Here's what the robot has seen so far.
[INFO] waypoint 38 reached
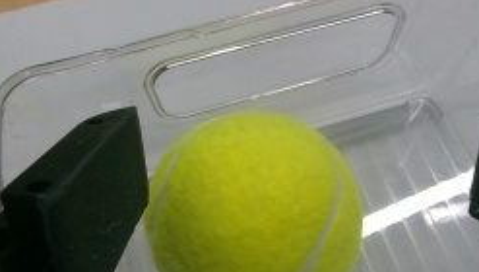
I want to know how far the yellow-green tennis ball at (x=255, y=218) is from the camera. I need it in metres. The yellow-green tennis ball at (x=255, y=218) sits about 0.11 metres away.
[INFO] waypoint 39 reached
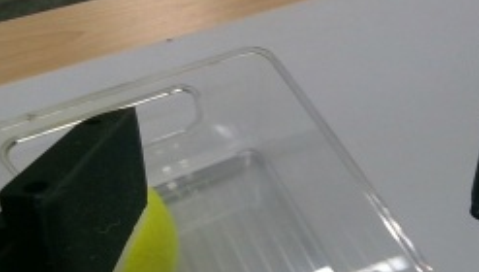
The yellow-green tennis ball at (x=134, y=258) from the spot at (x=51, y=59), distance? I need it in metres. Roughly 0.24 metres.
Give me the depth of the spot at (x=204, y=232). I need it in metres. The spot at (x=204, y=232) sits about 0.22 metres away.
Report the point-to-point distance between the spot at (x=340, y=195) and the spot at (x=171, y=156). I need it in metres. Best guess: 0.10 metres.
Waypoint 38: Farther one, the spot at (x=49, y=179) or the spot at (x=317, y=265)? The spot at (x=317, y=265) sits farther back.
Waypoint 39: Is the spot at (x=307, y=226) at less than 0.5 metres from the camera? yes
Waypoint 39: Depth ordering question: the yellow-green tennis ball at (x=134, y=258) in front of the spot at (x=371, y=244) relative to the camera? yes
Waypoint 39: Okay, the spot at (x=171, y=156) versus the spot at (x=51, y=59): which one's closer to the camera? The spot at (x=171, y=156) is nearer the lens.
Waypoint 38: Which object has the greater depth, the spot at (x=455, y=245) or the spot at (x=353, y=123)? The spot at (x=353, y=123) is more distant.
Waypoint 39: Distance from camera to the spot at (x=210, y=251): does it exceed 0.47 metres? no
